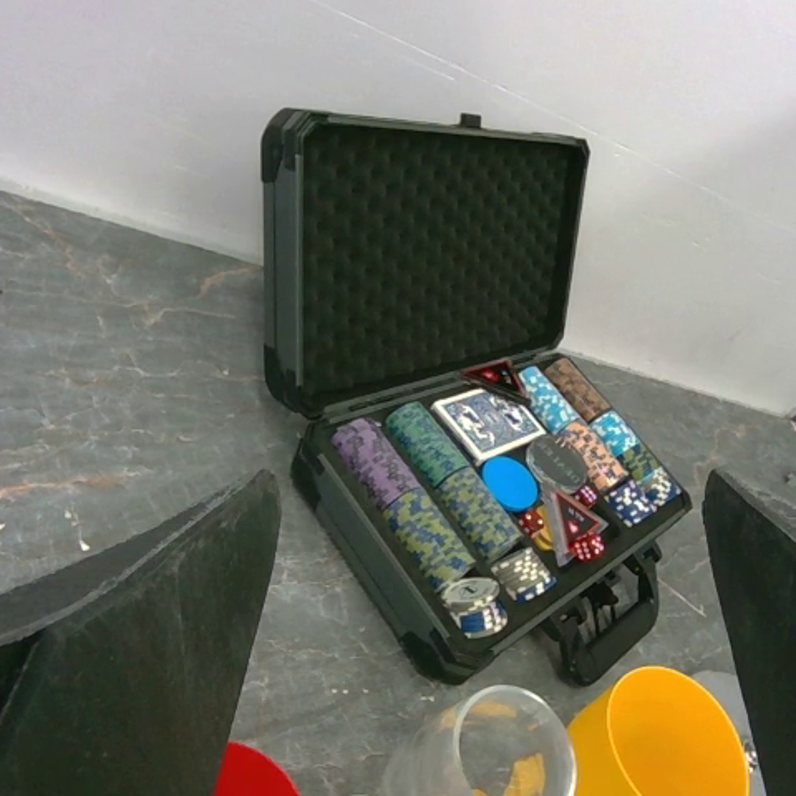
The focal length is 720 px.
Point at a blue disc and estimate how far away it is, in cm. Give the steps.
Location: (511, 481)
Opposite edges: (494, 458), (528, 507)
Span in pixels = sqrt((528 - 494)**2 + (507 - 458)**2) = 60 px
Actual span ~ 4.8 cm
Depth = focal length * actual span / span in pixels = 720 * 4.8 / 60 = 57.6 cm
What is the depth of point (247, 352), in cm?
60.6
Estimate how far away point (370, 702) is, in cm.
46.1
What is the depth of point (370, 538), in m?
0.486
